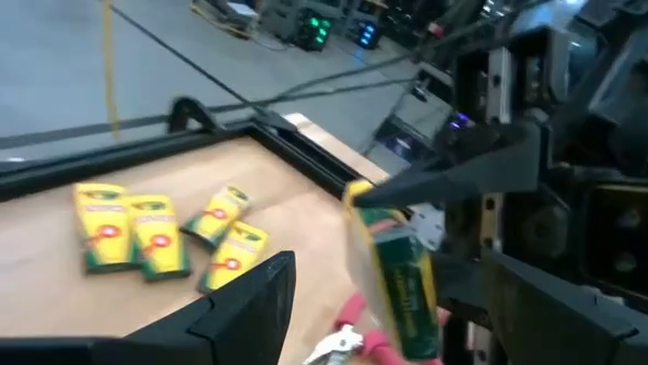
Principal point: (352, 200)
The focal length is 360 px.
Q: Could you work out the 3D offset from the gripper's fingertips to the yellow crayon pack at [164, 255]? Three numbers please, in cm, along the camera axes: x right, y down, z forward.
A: (-17.1, 2.8, 19.1)
